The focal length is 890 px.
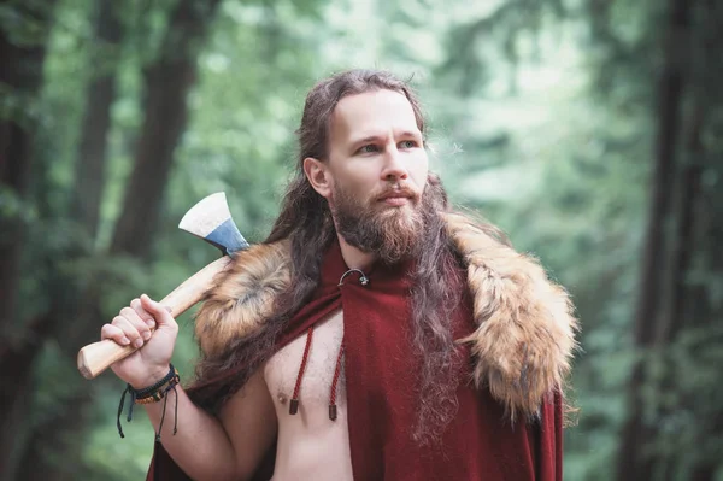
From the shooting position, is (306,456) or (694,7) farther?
(694,7)

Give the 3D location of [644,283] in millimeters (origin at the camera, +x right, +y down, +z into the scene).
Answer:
(2690, 413, 8453)

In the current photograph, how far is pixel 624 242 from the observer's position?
1216cm

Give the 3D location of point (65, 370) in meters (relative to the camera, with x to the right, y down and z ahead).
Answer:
(-2.46, 1.08, 7.40)

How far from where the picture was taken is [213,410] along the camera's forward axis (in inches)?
117

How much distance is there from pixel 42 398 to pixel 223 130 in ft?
12.6

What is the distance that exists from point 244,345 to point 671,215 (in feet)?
20.8

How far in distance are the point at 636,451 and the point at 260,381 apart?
606 centimetres

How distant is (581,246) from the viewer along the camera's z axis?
42.6 feet

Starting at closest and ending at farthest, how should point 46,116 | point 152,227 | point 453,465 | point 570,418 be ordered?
1. point 453,465
2. point 570,418
3. point 46,116
4. point 152,227

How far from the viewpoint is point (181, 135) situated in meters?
7.64

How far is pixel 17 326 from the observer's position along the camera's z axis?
6188 mm

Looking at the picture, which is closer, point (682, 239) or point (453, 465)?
point (453, 465)

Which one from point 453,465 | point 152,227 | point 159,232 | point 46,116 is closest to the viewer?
point 453,465

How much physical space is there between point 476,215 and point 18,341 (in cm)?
392

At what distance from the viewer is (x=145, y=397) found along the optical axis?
274cm

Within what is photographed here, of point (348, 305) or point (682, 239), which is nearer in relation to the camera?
point (348, 305)

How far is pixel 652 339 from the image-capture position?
26.6 ft

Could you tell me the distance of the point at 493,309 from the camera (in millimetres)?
2518

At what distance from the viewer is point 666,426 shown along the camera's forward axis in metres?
7.71

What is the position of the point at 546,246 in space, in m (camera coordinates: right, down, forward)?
(2.80, 0.09, 13.43)

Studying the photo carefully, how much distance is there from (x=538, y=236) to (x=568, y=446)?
10.4 ft

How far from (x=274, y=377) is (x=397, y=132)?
2.79ft
